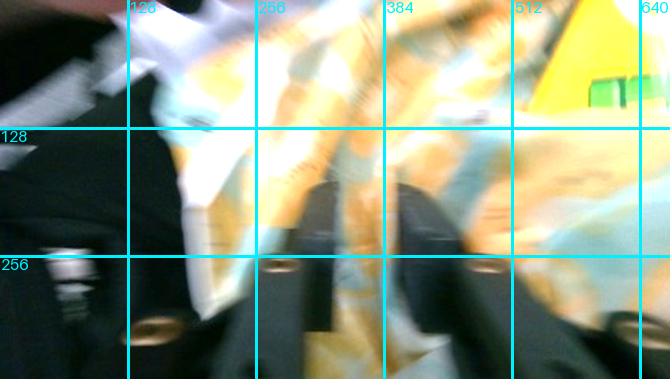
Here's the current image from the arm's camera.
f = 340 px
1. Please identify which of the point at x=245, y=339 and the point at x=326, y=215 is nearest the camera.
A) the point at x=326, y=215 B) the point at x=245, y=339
B
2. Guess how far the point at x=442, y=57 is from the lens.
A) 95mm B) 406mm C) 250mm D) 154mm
D
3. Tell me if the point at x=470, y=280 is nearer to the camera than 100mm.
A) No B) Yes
B
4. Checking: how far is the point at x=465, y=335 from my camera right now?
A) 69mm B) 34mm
A
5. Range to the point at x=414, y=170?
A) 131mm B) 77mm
A
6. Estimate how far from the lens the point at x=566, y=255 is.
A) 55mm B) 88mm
B
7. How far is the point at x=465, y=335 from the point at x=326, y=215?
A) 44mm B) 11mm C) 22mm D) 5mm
A
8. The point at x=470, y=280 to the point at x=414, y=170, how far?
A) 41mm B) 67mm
B
